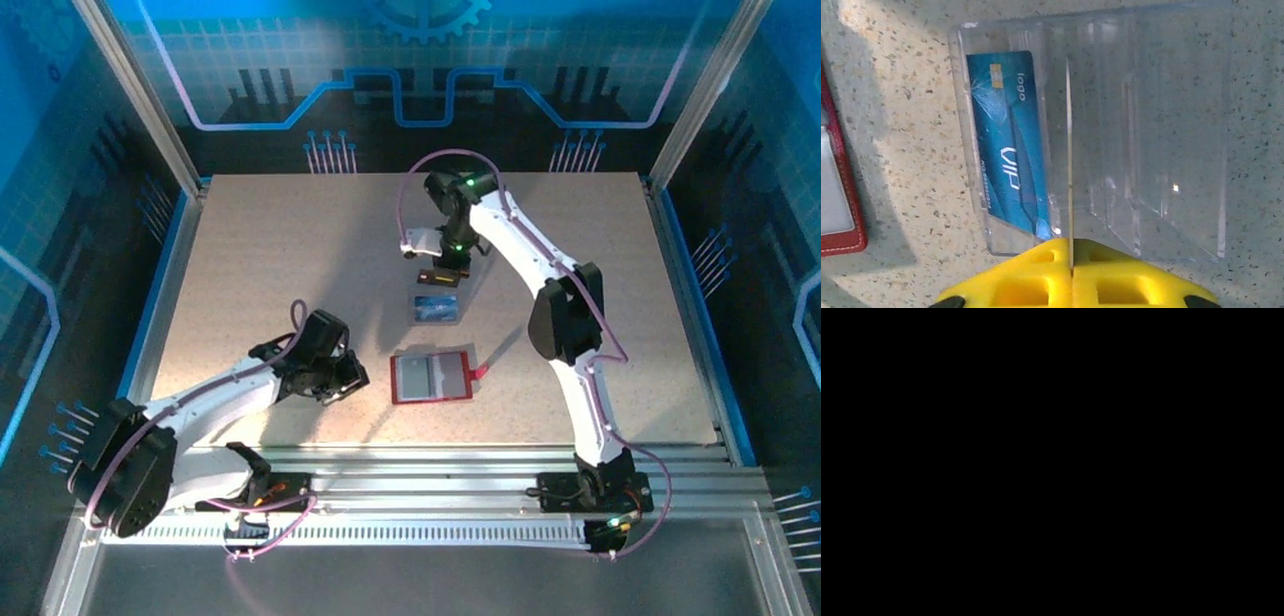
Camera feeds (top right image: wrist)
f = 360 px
Distance from the claw tips to the blue card near (1007, 131) is estimated at eight centimetres.
